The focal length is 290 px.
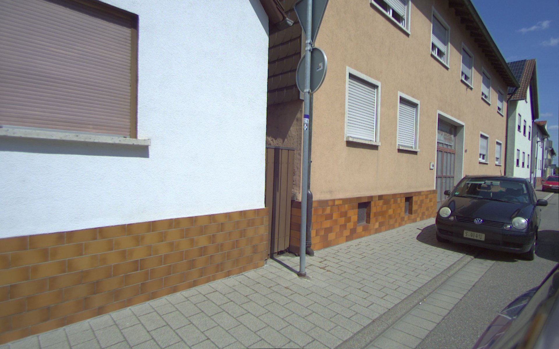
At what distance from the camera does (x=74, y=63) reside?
8.58 feet

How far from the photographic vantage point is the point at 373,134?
6.53 m

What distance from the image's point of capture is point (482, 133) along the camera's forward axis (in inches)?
548

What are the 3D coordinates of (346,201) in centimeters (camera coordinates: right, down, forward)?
(137, 57, 562)

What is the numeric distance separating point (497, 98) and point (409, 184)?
12492 mm

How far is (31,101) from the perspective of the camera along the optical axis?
2.41m

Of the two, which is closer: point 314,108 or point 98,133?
point 98,133

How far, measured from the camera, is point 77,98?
2633 mm

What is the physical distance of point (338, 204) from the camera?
17.7ft

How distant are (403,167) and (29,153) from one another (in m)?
7.48

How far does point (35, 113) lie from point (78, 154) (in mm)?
443

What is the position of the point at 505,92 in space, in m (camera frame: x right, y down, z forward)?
(14.24, -4.71, 17.92)

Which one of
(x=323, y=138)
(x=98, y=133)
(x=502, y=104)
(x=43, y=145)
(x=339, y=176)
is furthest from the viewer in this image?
(x=502, y=104)

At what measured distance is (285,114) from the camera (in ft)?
16.6

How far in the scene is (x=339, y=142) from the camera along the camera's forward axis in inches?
218

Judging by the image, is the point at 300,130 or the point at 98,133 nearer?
the point at 98,133

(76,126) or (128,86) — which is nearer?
(76,126)

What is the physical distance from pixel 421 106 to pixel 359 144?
345 centimetres

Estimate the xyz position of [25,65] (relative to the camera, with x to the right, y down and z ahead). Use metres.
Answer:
(-2.05, -0.84, 2.37)

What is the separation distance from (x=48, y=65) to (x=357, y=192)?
5.28 meters

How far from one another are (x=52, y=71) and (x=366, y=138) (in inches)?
207

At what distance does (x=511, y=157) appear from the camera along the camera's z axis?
21.8 metres

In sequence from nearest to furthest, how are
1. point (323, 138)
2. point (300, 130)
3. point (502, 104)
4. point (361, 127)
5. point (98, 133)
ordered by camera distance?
point (98, 133), point (300, 130), point (323, 138), point (361, 127), point (502, 104)
